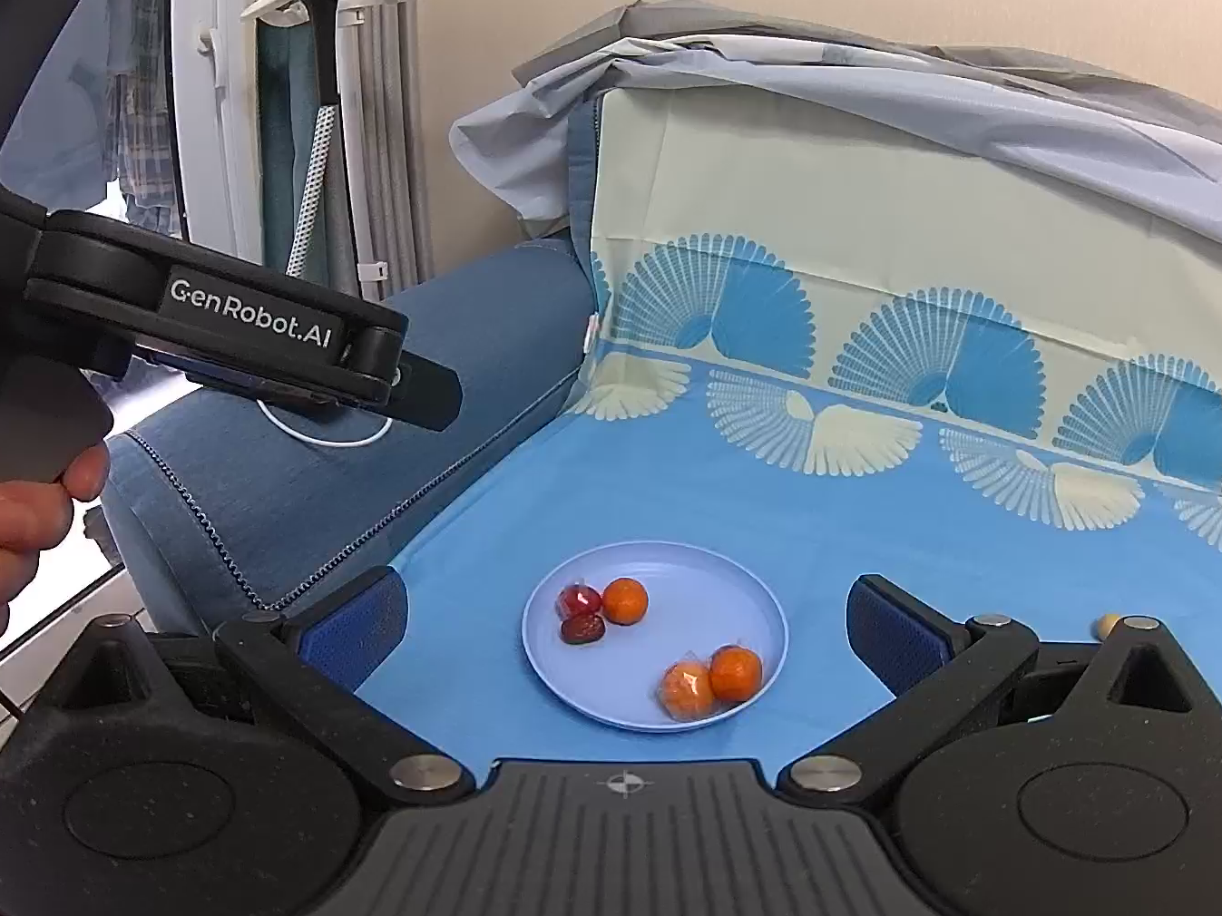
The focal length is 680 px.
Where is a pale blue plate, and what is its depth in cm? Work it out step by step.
Position in the image: (706, 604)
Edges: (523, 636), (787, 636)
Apparent size = 787 - 523 = 264 px
Physical size ≈ 20.0 cm
Depth = focal length · physical size / apparent size = 680 · 20.0 / 264 = 51.5 cm
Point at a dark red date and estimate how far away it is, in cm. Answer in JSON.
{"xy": [580, 629], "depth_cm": 49.5}
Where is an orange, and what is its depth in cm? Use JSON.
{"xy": [736, 674], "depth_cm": 42.8}
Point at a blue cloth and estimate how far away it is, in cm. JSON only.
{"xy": [660, 478], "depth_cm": 71.8}
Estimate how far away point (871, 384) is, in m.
0.808
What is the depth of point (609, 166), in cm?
87.0
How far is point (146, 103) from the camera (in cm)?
150.4
